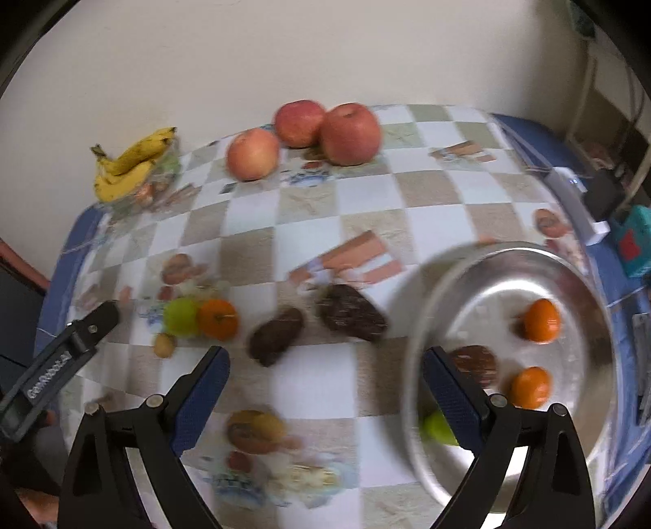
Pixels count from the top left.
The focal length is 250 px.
Let's figure out how wide the wrinkled dark-brown date-like fruit seen at (344, 311) is.
A: 2.6 inches B: 1.2 inches
B

How long is the wrinkled dark-brown date-like fruit seen at (344, 311) physically?
A: 2.0 inches B: 3.0 inches
A

What distance is there between the checkered cloth seen at (335, 388) and the steel bowl seen at (478, 304)?
A: 5.4 inches B: 11.4 inches
A

Guess how far the checkered cloth seen at (335, 388) is from the lens.
A: 14.4 inches B: 7.1 inches
B

